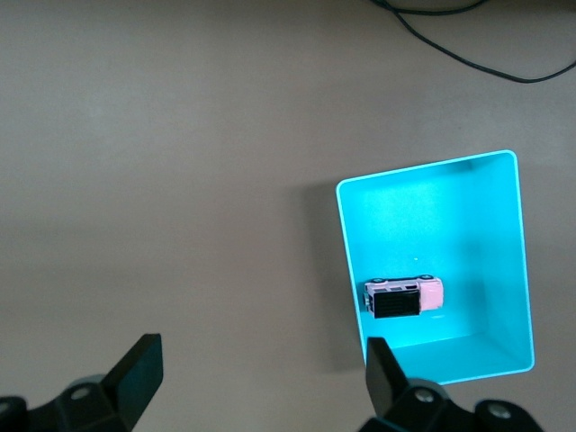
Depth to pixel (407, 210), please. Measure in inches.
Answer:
Maybe 22.4 inches.
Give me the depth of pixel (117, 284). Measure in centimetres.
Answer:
Depth: 58.7 centimetres.
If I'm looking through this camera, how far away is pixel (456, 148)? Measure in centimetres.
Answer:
Its depth is about 55.3 centimetres.
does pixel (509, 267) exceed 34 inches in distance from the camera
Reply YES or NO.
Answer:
NO
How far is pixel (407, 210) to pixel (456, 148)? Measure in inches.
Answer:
About 4.9 inches, straight-line.
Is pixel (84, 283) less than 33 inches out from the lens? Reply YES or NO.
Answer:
YES
